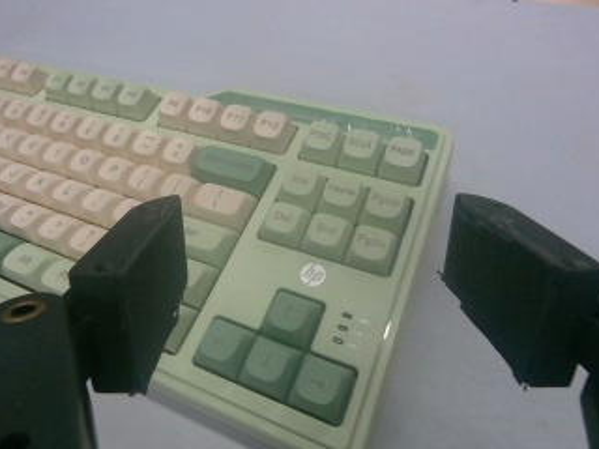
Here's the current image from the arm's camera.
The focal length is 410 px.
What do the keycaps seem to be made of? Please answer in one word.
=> Plastic
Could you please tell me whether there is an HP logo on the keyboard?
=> Yes, there is.
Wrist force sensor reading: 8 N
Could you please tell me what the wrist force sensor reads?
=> 8 N
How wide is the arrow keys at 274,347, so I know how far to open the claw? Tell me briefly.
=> Something like 0.7 in.
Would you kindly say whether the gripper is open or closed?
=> It is open.
